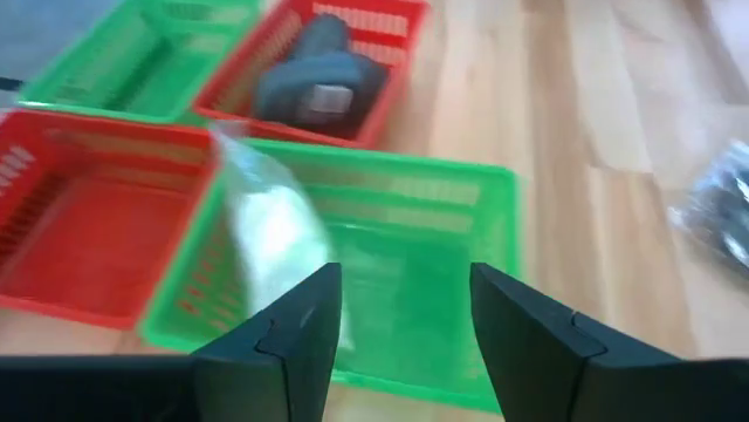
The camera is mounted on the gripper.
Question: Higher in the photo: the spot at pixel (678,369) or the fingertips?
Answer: the fingertips

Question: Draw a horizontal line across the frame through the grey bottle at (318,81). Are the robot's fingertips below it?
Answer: yes

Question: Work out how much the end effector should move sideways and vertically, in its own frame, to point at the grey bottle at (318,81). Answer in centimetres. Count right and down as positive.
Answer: -4.5, -5.3

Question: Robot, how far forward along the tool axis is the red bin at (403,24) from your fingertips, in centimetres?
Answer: 22.6

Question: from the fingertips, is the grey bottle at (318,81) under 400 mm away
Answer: yes

